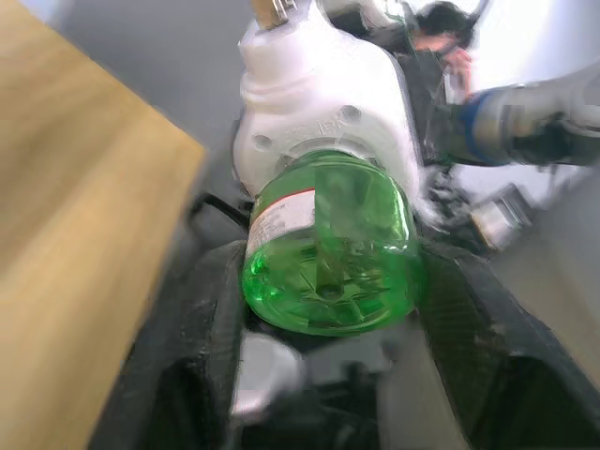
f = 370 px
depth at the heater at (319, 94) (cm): 9.6
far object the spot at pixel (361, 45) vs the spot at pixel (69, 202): spot at pixel (69, 202)
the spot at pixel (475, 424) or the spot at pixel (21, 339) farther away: spot at pixel (21, 339)
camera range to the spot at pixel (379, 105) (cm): 10.0
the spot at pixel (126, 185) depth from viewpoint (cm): 39.8
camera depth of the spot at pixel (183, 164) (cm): 49.7
